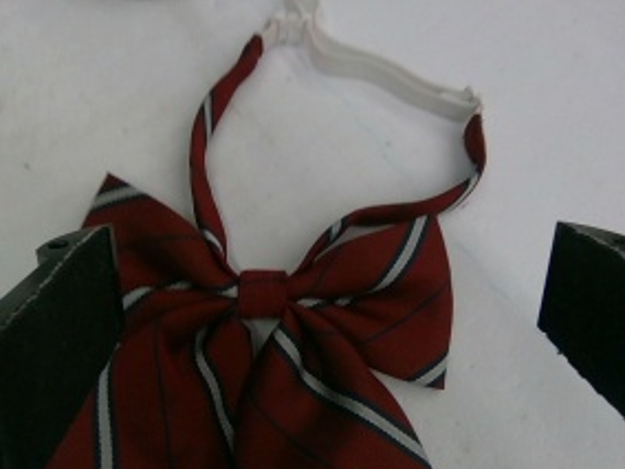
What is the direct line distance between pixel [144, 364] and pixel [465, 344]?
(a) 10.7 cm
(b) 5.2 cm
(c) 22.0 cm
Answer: a
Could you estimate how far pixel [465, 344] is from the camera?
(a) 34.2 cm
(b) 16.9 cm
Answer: b
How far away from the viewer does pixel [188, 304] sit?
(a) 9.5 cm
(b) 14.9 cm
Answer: b
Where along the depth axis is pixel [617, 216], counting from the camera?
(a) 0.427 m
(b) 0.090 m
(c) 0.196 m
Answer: c
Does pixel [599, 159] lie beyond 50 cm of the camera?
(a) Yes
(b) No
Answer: b
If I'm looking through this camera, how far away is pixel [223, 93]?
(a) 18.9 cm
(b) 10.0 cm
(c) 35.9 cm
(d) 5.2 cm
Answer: a
